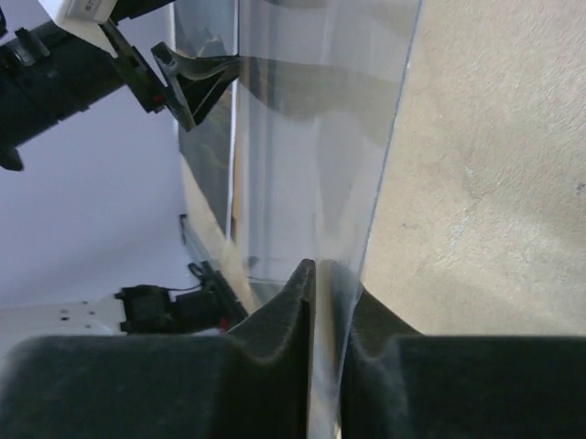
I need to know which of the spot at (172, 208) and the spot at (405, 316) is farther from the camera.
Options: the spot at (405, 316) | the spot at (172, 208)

the spot at (172, 208)

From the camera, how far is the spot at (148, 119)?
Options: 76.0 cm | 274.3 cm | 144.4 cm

76.0 cm

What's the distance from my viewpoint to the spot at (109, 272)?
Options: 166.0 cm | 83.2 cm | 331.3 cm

83.2 cm

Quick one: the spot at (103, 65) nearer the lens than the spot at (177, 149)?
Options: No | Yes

Yes

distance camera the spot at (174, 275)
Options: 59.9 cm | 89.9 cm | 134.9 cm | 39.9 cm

89.9 cm

